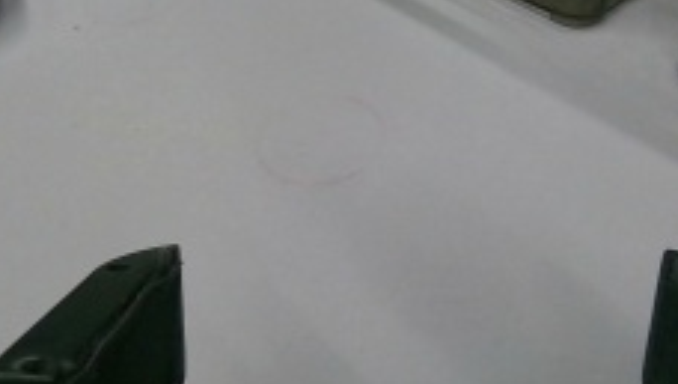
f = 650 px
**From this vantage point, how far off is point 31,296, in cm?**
about 17.1 cm

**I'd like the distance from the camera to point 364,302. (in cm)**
about 15.6 cm

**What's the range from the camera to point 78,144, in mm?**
about 211 mm

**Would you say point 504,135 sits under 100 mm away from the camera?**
no

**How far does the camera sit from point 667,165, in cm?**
about 17.3 cm

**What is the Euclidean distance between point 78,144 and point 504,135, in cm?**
about 13.3 cm

